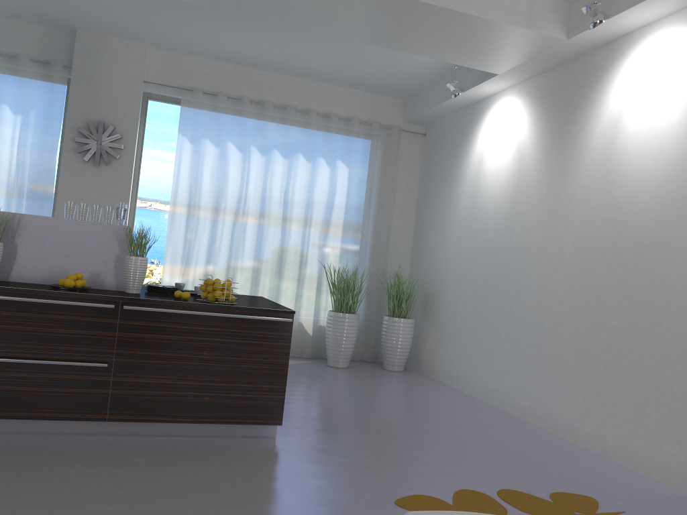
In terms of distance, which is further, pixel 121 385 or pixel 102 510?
pixel 121 385

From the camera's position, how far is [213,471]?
321 centimetres

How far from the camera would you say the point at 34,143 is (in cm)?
656

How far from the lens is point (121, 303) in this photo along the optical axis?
3620mm

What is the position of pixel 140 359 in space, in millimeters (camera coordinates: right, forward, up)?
(-1247, 3656, -629)

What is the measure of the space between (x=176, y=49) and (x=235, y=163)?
145 cm

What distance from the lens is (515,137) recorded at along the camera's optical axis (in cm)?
591

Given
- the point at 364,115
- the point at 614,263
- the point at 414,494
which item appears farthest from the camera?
the point at 364,115

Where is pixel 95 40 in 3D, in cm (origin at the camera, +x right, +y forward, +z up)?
(-277, 664, 242)

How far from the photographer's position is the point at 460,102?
6.78m

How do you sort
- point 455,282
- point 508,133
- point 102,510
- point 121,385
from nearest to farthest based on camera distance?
1. point 102,510
2. point 121,385
3. point 508,133
4. point 455,282

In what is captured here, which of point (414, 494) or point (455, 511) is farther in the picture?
point (414, 494)

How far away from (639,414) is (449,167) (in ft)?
12.7

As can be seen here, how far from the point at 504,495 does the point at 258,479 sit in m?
1.37

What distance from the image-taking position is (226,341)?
150 inches

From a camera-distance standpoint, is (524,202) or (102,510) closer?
(102,510)

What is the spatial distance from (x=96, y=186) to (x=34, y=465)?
14.0 ft

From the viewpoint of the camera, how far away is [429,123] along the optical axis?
7.83 metres

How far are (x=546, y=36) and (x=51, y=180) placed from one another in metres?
5.27

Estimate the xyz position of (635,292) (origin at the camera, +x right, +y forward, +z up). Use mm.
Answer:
(2078, 4242, -251)

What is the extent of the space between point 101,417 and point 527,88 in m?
4.72

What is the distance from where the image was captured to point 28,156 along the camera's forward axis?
6.55 metres

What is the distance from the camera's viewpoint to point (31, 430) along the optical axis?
3530mm
